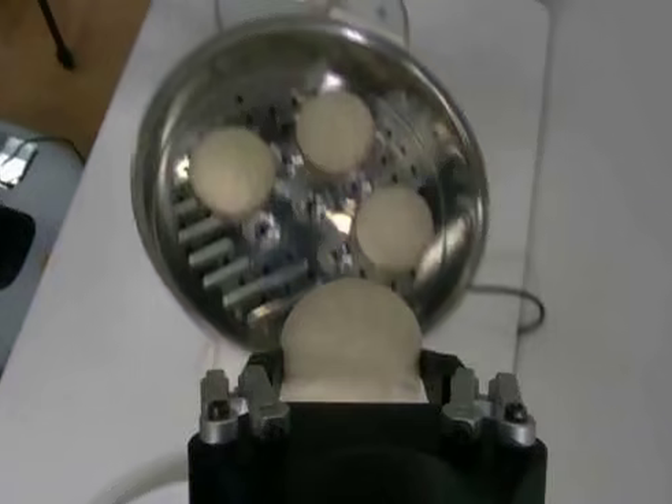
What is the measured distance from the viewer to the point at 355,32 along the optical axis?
39.7cm

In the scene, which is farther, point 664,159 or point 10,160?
point 10,160

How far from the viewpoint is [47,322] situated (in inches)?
19.07

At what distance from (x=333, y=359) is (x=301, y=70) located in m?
0.322

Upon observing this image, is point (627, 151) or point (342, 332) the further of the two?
point (627, 151)

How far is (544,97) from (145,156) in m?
0.622

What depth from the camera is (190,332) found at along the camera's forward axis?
0.514 meters

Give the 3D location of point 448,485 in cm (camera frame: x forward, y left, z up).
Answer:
(12.4, -3.1, -6.5)

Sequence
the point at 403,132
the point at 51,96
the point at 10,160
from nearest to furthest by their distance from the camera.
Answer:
the point at 403,132 < the point at 10,160 < the point at 51,96

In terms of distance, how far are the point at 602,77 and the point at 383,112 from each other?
0.453m

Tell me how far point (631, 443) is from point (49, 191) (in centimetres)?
117.6

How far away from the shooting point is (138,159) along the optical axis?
33.4cm

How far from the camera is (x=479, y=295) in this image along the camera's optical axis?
608mm

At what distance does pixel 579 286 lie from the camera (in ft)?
2.017

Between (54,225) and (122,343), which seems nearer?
(122,343)

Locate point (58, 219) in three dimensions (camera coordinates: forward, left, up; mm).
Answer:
(983, 618, 71)

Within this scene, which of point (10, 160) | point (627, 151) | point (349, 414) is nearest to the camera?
point (349, 414)

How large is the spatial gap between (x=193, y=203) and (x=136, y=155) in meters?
0.077

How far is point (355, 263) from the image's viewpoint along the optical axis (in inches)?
16.76

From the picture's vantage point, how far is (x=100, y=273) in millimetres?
507

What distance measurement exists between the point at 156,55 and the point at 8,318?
68.3cm

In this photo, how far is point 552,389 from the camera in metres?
0.577

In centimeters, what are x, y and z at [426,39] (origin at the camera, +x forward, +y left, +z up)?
(68.0, -13.7, 32.2)
